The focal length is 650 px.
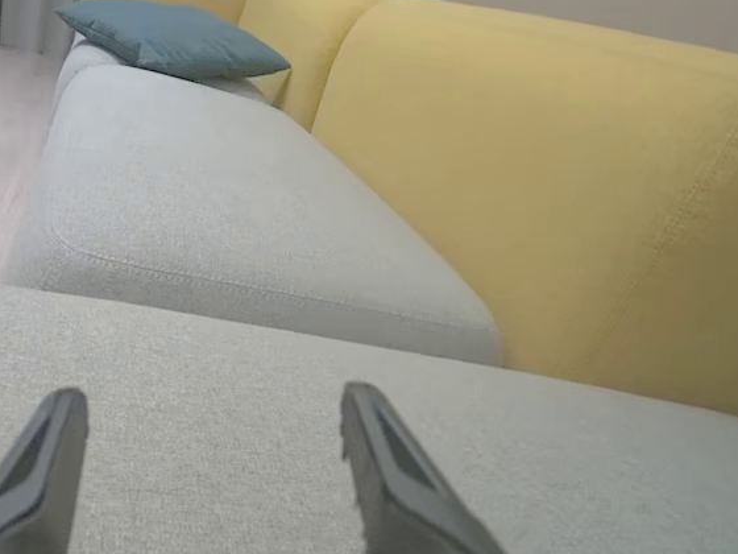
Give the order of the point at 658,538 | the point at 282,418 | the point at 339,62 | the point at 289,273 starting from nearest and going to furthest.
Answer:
the point at 282,418, the point at 658,538, the point at 289,273, the point at 339,62

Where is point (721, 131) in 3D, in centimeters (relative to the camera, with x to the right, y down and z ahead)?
(33.6, -13.9, 73.7)

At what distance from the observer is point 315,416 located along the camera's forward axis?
1.254 feet

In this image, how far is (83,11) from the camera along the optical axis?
1.690 metres

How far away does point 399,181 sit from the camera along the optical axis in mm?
1224

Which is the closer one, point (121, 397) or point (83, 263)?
point (121, 397)

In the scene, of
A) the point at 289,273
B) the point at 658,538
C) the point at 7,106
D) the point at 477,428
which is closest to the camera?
the point at 658,538

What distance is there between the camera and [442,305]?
778 millimetres

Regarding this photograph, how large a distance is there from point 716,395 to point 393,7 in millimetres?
1075

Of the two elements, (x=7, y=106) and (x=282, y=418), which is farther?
(x=7, y=106)

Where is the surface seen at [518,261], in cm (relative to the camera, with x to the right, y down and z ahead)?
(18.3, -1.6, 89.1)

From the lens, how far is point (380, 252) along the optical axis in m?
0.805

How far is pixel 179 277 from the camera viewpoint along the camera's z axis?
2.026 ft

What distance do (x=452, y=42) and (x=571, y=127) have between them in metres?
0.407

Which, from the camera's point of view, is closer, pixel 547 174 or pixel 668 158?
pixel 668 158

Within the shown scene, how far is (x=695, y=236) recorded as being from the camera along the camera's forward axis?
743 millimetres

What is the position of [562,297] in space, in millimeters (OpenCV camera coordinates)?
(217, 27, 821)

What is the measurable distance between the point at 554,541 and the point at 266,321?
377mm

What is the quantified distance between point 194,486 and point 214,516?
2.0 centimetres

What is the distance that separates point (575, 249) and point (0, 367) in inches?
26.21

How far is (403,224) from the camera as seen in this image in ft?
3.448

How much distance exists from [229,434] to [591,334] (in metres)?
0.556

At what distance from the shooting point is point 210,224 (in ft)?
2.263
